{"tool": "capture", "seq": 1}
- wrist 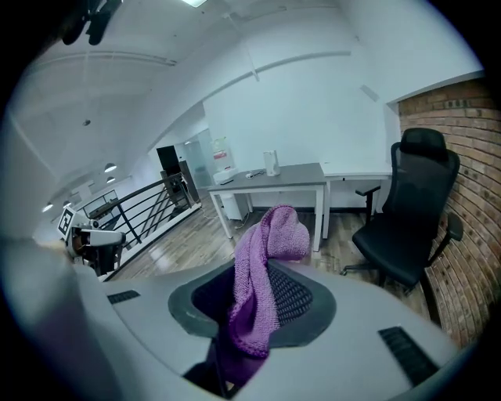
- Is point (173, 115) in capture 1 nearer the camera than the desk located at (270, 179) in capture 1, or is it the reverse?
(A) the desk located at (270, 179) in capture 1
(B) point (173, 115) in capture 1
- A
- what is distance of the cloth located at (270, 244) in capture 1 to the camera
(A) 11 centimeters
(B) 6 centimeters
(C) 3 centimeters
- A
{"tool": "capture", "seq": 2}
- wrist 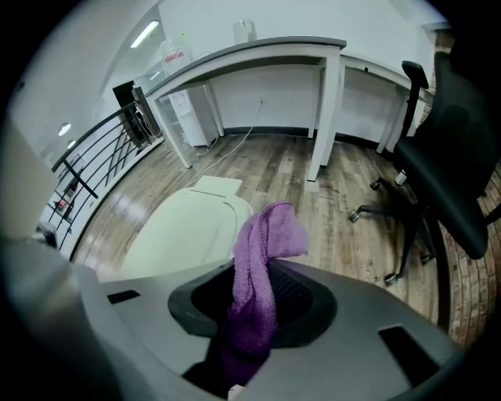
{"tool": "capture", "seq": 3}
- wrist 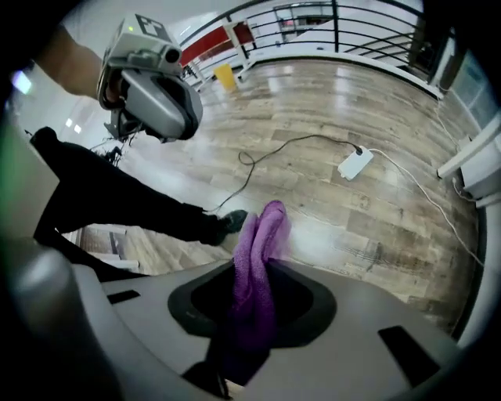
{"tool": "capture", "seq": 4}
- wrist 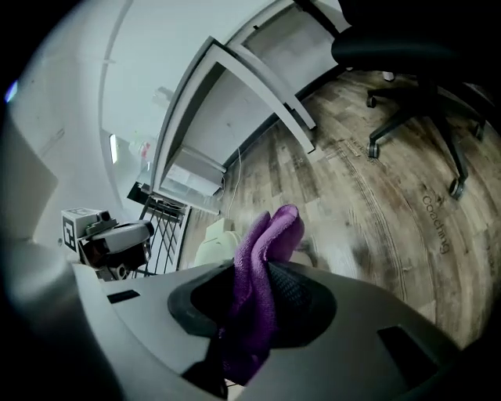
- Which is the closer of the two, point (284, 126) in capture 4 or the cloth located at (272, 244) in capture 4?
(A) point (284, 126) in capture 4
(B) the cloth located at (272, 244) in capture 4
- B
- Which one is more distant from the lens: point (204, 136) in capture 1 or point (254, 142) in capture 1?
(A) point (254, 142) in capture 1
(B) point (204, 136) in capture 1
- B
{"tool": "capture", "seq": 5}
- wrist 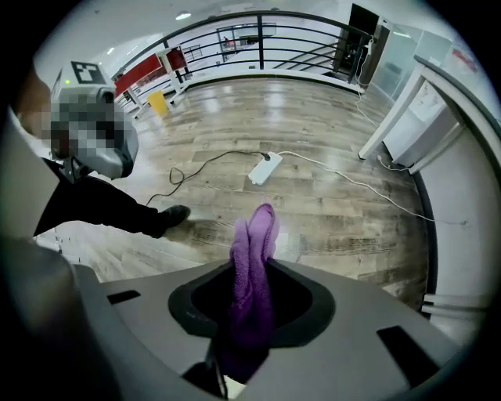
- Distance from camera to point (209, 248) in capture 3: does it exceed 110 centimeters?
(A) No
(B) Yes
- A
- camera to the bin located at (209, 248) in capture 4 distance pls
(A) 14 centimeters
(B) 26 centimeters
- B
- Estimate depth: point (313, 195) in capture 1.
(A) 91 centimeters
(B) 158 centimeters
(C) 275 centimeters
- B
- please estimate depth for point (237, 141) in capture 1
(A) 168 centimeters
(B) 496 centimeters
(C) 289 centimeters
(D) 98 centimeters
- A
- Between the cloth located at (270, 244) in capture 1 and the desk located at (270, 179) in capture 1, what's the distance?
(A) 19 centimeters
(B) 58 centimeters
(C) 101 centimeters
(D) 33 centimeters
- C
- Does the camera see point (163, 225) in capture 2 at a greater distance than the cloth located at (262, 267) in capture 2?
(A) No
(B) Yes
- B
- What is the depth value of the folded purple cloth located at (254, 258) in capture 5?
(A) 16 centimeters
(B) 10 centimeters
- B
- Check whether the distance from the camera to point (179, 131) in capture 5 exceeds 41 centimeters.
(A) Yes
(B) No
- A
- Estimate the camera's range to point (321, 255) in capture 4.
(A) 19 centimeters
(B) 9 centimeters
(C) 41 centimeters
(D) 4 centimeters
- C
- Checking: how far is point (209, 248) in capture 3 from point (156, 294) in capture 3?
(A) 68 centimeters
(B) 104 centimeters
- A
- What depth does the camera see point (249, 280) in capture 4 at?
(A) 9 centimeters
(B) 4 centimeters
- A
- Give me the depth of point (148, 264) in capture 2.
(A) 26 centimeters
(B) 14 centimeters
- B
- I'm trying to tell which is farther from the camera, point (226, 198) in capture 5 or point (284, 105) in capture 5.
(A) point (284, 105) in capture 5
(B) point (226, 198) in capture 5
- A
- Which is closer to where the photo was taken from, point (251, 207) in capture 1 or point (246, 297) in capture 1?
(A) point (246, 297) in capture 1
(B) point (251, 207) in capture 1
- A
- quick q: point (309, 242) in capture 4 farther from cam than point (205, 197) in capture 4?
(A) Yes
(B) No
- B
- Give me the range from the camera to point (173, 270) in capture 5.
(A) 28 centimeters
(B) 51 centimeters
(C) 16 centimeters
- B
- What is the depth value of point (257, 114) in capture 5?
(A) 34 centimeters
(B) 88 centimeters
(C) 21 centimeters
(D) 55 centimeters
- B
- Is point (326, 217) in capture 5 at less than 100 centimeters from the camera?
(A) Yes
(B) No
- A
